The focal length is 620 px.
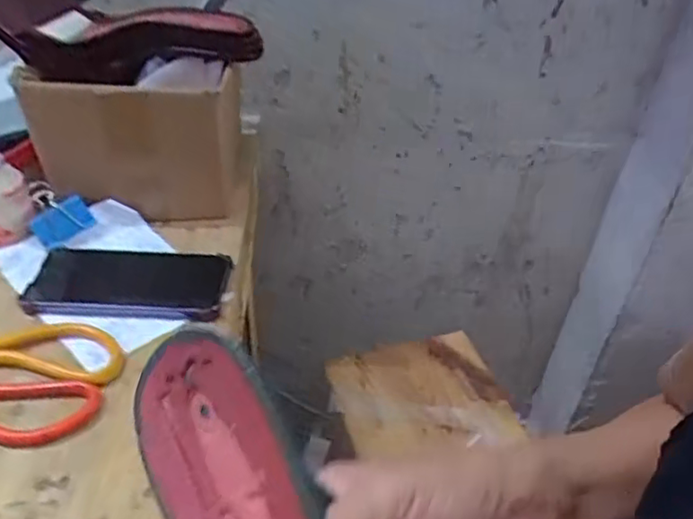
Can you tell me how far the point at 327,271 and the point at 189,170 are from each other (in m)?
0.418

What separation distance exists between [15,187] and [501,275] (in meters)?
0.695

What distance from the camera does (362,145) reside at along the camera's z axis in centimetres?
90.2

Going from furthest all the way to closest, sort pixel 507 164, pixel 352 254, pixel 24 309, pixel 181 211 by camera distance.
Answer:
pixel 352 254, pixel 507 164, pixel 181 211, pixel 24 309

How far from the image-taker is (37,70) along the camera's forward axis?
2.001ft

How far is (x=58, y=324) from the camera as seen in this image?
0.524m

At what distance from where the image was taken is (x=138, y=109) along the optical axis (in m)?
0.581

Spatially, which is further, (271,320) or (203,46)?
(271,320)

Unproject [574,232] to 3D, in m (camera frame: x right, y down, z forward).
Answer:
(0.377, -0.044, 0.995)

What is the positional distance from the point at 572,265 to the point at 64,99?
75.9 cm

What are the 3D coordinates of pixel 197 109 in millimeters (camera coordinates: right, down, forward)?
(-136, -137, 583)

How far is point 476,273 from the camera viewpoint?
39.40 inches

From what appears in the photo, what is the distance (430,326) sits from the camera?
1.069 metres

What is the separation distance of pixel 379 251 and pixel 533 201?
0.823ft

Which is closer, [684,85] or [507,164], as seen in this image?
[684,85]

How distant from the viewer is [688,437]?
0.244m

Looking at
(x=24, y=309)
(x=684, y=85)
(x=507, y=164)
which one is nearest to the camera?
(x=24, y=309)

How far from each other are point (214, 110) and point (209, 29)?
0.112 metres

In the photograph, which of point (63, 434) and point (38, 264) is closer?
point (63, 434)

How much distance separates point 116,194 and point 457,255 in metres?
0.535

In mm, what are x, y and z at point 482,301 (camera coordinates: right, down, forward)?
(231, 72, 1029)

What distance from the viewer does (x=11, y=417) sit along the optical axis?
0.463 m

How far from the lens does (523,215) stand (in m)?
0.939
